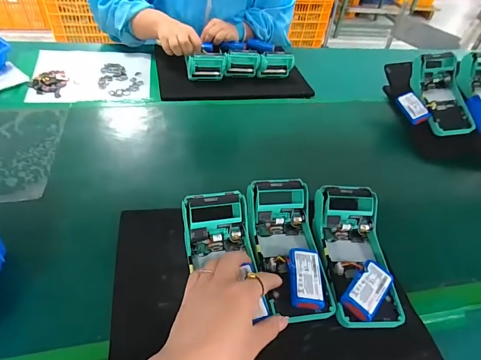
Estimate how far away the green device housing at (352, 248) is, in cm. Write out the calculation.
Edge pixels: (338, 185), (372, 328)
Actual size ≈ 18.0 cm
Apparent size = √((372 − 338)² + (328 − 185)²) = 147 px
Focal length ≈ 340 px
Distance = focal length × actual size ÷ apparent size = 340 × 18.0 ÷ 147 = 41.6 cm
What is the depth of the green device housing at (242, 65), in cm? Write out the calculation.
Edge pixels: (225, 63), (259, 63)
Actual size ≈ 7.7 cm
Apparent size = 259 − 225 = 34 px
Distance = focal length × actual size ÷ apparent size = 340 × 7.7 ÷ 34 = 77.0 cm
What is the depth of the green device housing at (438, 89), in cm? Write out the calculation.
Edge pixels: (428, 53), (451, 136)
Actual size ≈ 17.1 cm
Apparent size = √((451 − 428)² + (136 − 53)²) = 86 px
Distance = focal length × actual size ÷ apparent size = 340 × 17.1 ÷ 86 = 67.6 cm
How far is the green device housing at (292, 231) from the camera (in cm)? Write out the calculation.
Edge pixels: (270, 179), (304, 321)
Actual size ≈ 17.8 cm
Apparent size = √((304 − 270)² + (321 − 179)²) = 146 px
Distance = focal length × actual size ÷ apparent size = 340 × 17.8 ÷ 146 = 41.5 cm
